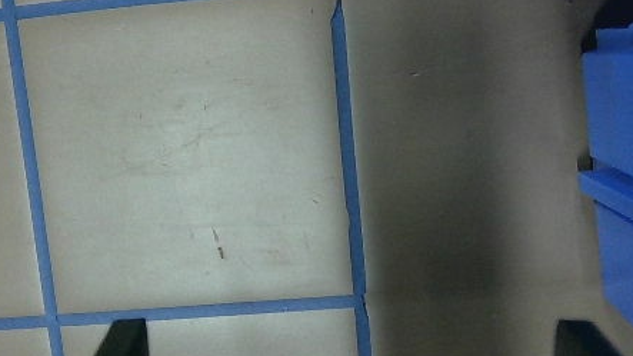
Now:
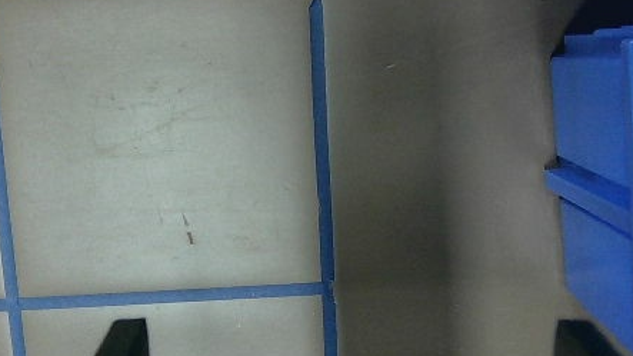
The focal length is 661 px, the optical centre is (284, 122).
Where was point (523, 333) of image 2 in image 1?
hidden
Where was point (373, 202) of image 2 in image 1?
[403, 213]
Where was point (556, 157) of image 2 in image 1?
[590, 159]
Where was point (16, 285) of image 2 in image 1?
[54, 302]
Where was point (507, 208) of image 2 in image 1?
[542, 215]
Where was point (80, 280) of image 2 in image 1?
[116, 297]
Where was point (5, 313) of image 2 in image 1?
[44, 330]
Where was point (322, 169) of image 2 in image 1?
[350, 181]
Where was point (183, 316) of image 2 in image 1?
[217, 331]
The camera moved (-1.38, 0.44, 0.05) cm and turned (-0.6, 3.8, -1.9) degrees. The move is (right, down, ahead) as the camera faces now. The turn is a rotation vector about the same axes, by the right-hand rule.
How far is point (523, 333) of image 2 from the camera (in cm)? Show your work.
In image 1: hidden, so can't triangulate
Depth: about 49.9 cm
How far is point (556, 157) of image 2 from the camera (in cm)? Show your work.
In image 1: (590, 159)
Lens distortion: small
Corrected for the turn = (590, 159) rotated by (0.6, -3.8, 1.9) degrees = (537, 160)
Parallax in x = 537 - 556 = -19 px
Pixels from centre = 537 - 284 = 253 px
Depth = (focal length * move right - pixels from centre * move ahead) / parallax = (661 * (-1.38) - 253 * 0.05) / (-19) = (-912.18 - 12.65) / (-19) = -924.83 / (-19) = 48.7 cm
